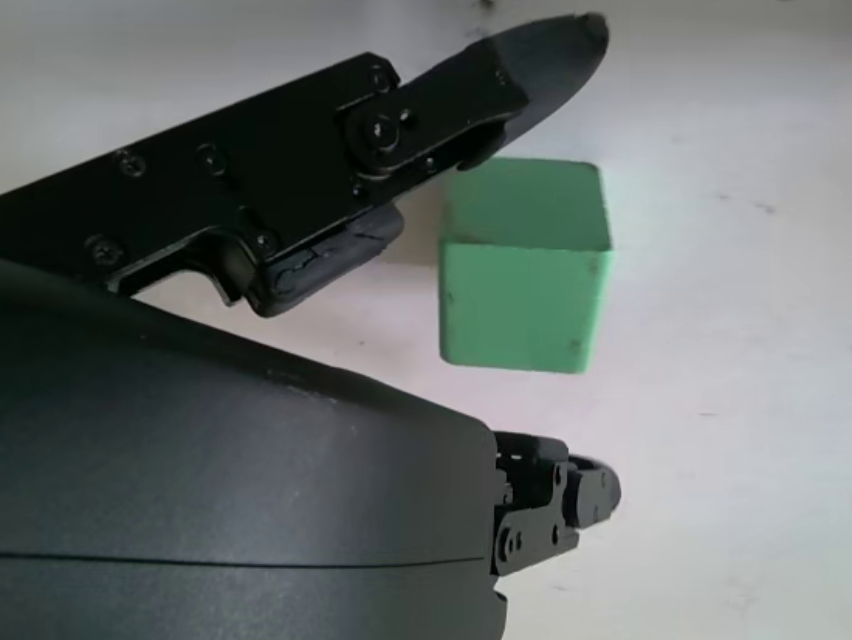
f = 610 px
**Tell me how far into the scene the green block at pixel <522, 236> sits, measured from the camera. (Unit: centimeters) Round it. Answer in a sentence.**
The camera is separated from the green block at pixel <522, 236> by 16 centimeters.

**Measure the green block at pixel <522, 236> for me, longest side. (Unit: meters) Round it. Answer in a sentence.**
Measured along its longest side, the green block at pixel <522, 236> is about 0.06 meters.

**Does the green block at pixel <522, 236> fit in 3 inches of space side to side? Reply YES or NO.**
YES.

